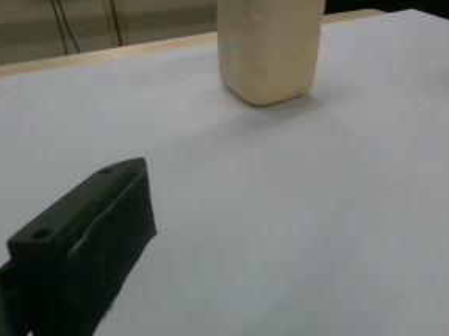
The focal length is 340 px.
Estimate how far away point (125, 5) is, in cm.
135.7
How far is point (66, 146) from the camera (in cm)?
26.8
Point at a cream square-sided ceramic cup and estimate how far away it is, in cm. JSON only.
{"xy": [268, 24], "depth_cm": 28.0}
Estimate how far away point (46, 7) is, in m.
1.17
